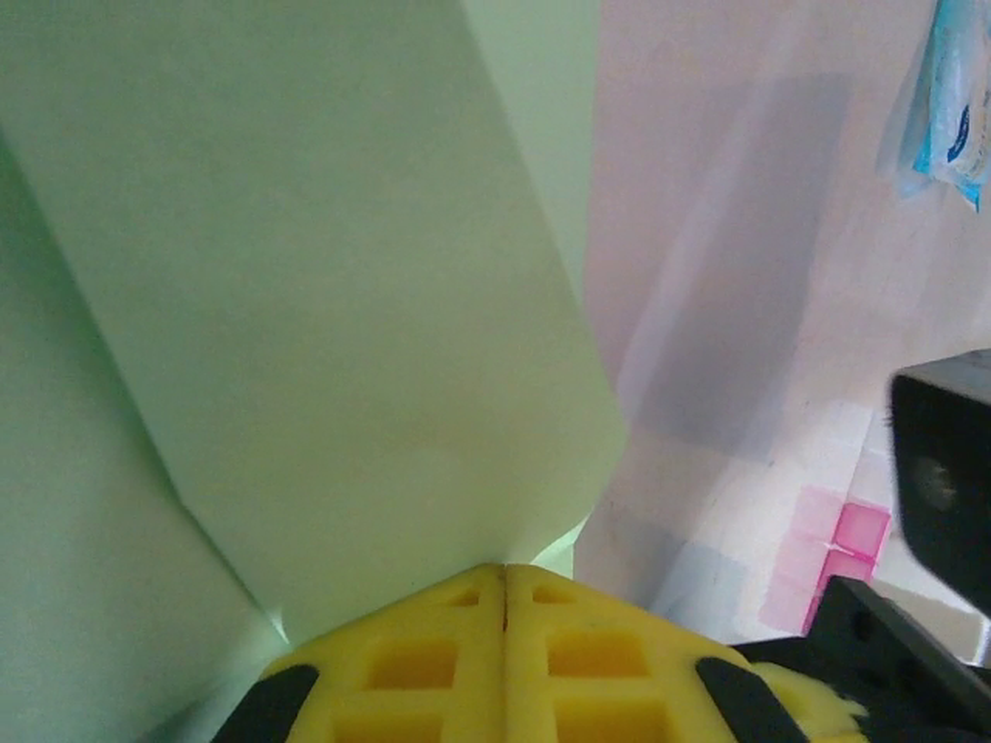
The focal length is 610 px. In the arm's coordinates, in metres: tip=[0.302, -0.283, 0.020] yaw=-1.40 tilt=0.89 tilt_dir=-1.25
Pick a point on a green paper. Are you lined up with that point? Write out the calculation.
Green paper: pixel (358, 310)
Going straight down, the gripper lands at: (490, 588)
Error right in the picture ≈ -0.021 m
Error up in the picture ≈ 0.048 m
Picture right, in the arm's axes = (cos(yaw), sin(yaw)) = (cos(-1.40), sin(-1.40)) = (0.170, -0.985)
Picture up, in the arm's axes = (-sin(yaw), cos(yaw)) = (0.985, 0.170)
Move = error right × picture right + error up × picture up = -0.021 × (0.170, -0.985) + 0.048 × (0.985, 0.170) = (0.044, 0.029) m
New position = tip + move = (0.302, -0.283) + (0.044, 0.029) = (0.346, -0.254) m
Length of the move = √(0.044² + 0.029²) = 0.053 m
Lined up (within 0.02 m)? 0.053 ≥ 0.02, so no
